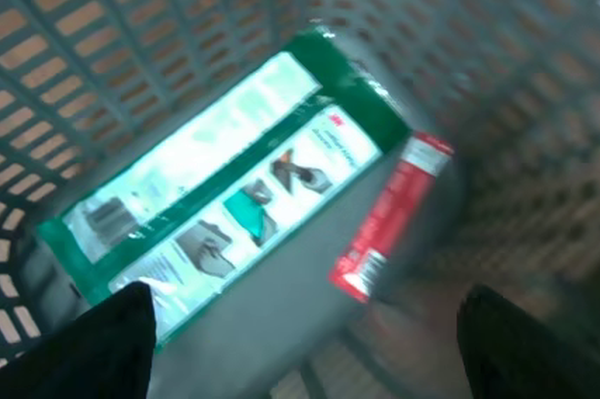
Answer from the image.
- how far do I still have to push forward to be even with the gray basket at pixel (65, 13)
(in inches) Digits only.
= 7.3
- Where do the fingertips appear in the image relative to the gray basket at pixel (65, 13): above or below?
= below
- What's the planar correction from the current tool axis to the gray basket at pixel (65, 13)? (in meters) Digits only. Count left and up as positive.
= 0.132, 0.028
